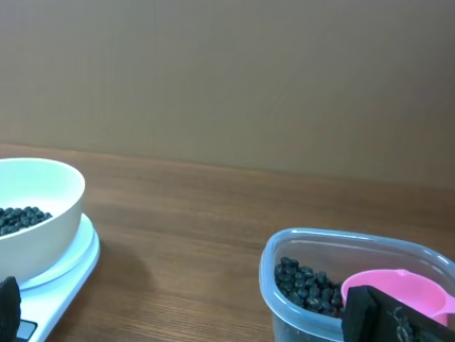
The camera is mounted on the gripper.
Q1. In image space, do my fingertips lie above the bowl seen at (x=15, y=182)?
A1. nope

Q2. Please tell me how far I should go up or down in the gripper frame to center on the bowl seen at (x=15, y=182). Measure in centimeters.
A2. down by 10.1 cm

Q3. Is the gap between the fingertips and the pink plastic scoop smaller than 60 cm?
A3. yep

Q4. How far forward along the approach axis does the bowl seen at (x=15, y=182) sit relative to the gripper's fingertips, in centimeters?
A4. about 28.2 cm

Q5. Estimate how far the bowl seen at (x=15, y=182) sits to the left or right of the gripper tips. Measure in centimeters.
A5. left by 20.0 cm

